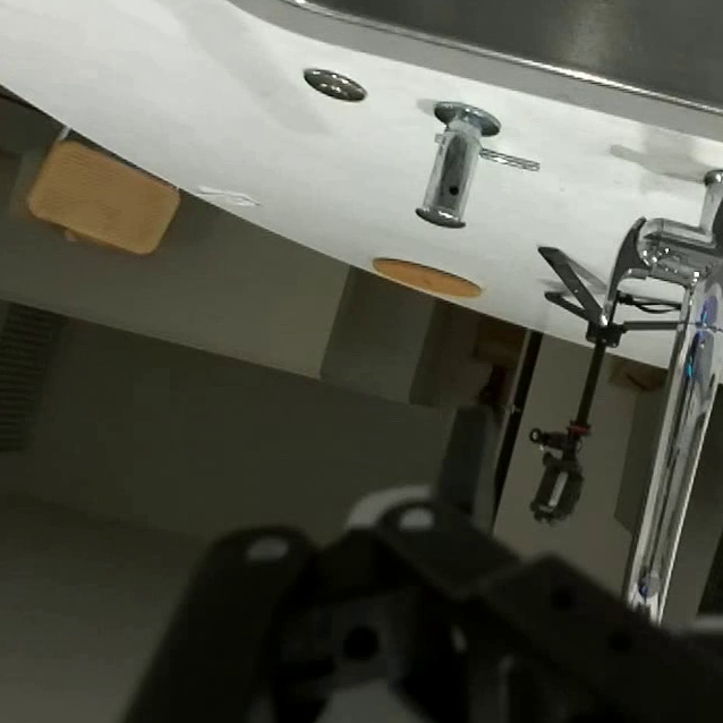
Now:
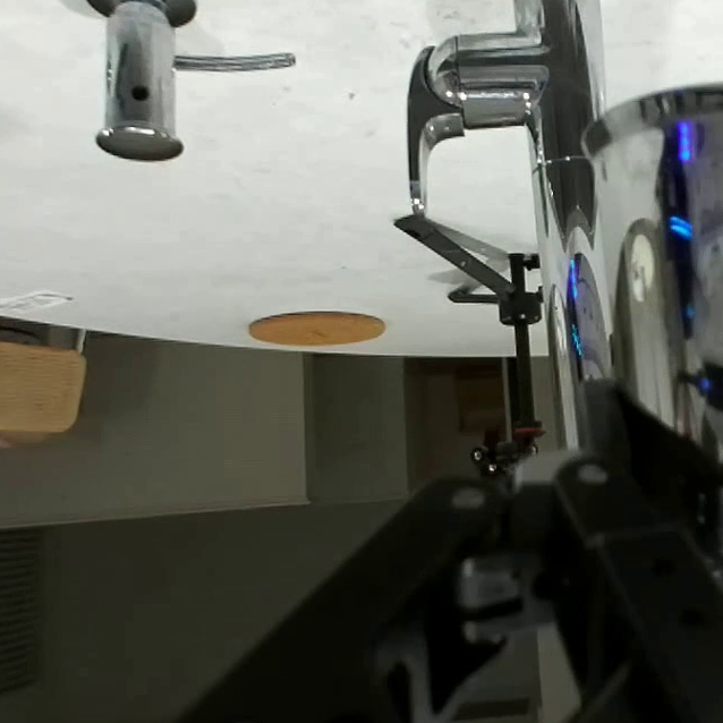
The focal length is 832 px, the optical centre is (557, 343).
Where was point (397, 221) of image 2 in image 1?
[540, 248]
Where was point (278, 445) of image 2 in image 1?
[308, 320]
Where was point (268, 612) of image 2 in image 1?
[248, 464]
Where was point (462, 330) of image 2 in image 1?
[541, 315]
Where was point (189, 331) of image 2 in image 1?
[323, 245]
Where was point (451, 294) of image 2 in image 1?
[547, 293]
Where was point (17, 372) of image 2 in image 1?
[119, 190]
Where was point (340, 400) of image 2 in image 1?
[376, 296]
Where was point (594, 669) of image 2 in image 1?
on the gripper
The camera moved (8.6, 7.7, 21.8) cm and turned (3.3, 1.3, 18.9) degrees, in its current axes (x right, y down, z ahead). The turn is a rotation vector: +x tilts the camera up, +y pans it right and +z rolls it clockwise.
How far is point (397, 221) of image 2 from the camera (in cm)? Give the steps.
Same point in image 1: (540, 248)
Lens distortion: small
Corrected for the turn = (540, 248) rotated by (-3.3, -1.3, -18.9) degrees = (500, 309)
Parallax in x = 500 - 397 = 103 px
Pixels from centre = 500 - 557 = -57 px
Depth = (focal length · move right - pixels from centre · move ahead) / parallax = (832 · 8.6 - (-57) · 21.8) / 103 = (7155.2 - (-1242.6)) / 103 = 8397.8 / 103 = 81.5 cm
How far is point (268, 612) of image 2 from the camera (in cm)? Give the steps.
Same point in image 1: (248, 464)
Lens distortion: small
Corrected for the turn = (248, 464) rotated by (-3.3, -1.3, -18.9) degrees = (288, 613)
Parallax in x = 288 - 268 = 20 px
Pixels from centre = 288 - 557 = -269 px
Depth = (focal length · move right - pixels from centre · move ahead) / parallax = (832 · 8.6 - (-269) · 21.8) / 20 = (7155.2 - (-5864.2)) / 20 = 13019.4 / 20 = 651.0 cm
